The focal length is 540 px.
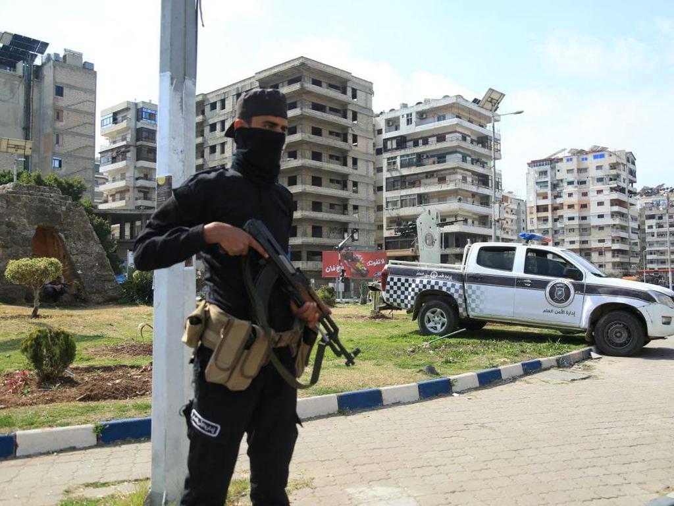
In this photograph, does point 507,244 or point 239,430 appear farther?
point 507,244

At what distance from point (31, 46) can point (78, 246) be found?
49047 millimetres

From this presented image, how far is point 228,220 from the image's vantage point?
218 centimetres

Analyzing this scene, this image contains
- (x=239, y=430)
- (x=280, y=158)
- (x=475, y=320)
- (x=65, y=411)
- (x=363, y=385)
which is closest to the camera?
(x=239, y=430)

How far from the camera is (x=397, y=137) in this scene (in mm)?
69125

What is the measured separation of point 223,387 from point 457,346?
25.8 feet

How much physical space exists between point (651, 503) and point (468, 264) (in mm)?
7680

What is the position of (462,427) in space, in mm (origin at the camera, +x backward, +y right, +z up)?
(-4988, 1164, -1622)

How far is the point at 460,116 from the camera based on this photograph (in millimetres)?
66125

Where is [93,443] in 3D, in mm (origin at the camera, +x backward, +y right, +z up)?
(-4344, -1966, -1535)

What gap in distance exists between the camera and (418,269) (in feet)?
36.3

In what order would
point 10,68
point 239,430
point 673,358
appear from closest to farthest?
point 239,430 < point 673,358 < point 10,68

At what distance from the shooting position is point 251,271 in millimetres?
2166

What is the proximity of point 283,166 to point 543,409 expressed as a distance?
5139 cm

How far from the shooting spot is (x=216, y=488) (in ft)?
6.63

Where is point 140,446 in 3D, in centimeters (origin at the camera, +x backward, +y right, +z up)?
(-437, -160, -157)

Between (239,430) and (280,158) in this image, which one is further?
(280,158)

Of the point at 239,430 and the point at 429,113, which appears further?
the point at 429,113

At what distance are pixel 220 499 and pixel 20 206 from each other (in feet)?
61.3

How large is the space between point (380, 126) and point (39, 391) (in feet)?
231

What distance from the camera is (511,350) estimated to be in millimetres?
9094

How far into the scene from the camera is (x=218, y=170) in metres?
2.26

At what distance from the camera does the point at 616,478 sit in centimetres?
365
